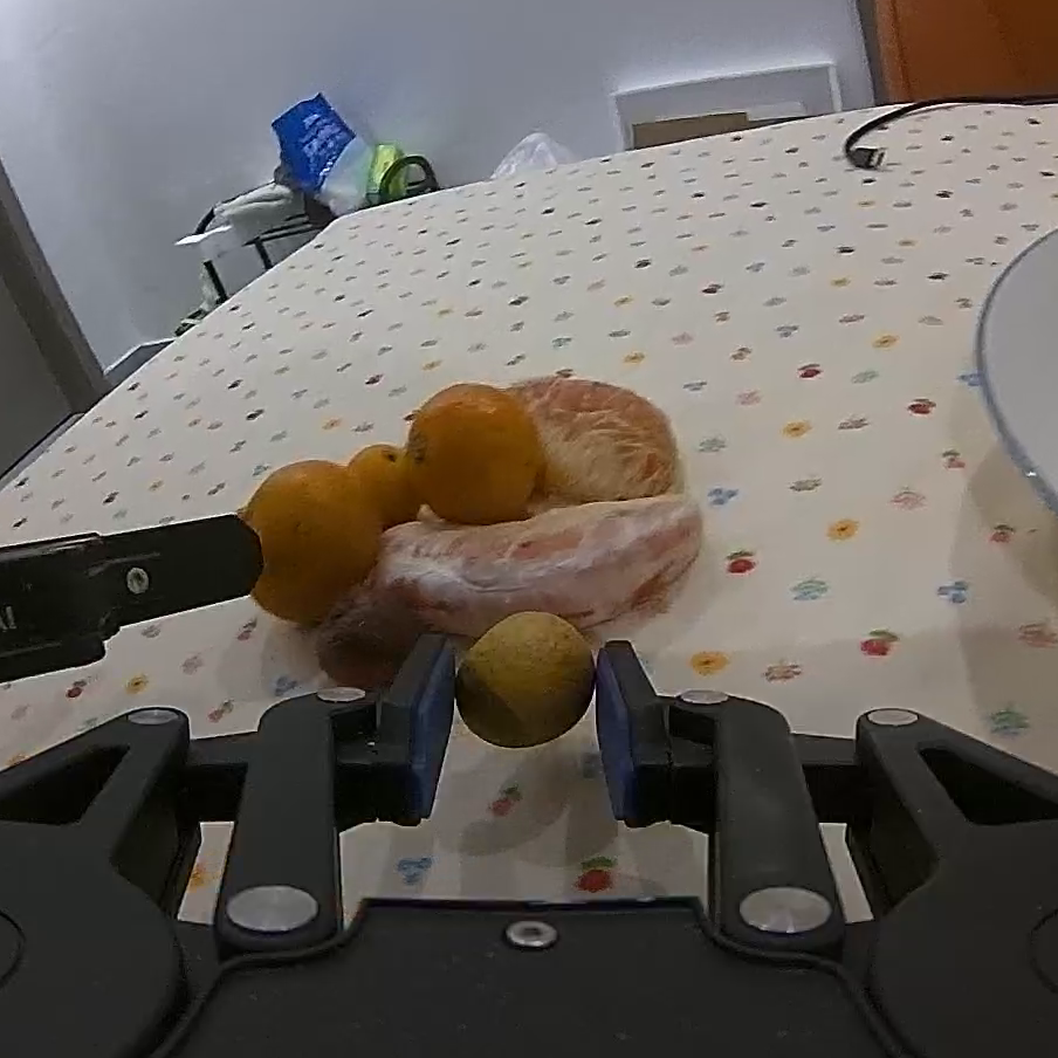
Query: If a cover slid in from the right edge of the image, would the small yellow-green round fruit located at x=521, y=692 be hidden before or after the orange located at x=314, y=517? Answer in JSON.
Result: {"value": "before"}
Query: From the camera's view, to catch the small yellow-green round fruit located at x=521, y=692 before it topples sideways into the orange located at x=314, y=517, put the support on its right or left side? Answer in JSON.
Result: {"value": "left"}
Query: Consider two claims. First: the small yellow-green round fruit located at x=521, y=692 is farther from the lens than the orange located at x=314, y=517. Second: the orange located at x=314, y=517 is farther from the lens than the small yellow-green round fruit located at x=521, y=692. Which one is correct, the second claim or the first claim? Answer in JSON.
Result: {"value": "the second claim"}
